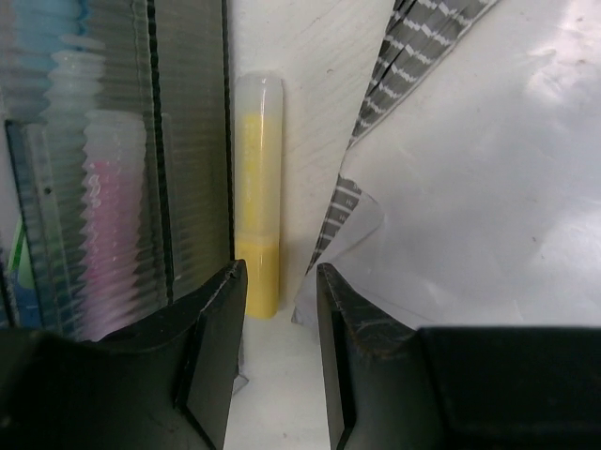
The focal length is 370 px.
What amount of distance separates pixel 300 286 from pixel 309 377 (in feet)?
0.176

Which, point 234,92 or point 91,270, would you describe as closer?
point 91,270

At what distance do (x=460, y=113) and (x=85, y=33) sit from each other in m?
0.128

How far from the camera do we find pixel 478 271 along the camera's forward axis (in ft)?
0.458

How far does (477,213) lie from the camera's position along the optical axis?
0.135 metres

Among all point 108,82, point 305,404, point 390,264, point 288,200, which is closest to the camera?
point 108,82

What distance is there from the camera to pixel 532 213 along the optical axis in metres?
0.125

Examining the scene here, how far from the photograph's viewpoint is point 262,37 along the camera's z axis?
6.50 inches

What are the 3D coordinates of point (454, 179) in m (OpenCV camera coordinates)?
(0.060, -0.018, 0.136)

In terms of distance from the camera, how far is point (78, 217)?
124mm

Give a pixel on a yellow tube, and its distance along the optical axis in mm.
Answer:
[258,187], 159 mm

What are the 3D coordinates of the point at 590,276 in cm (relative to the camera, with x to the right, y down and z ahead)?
(9.9, 1.6, 12.1)

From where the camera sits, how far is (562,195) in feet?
0.393

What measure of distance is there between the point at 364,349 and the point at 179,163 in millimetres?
121

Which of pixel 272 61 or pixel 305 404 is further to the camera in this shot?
pixel 305 404

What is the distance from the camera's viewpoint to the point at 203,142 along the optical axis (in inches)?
6.47

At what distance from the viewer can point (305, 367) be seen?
201 millimetres

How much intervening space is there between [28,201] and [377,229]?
0.410ft
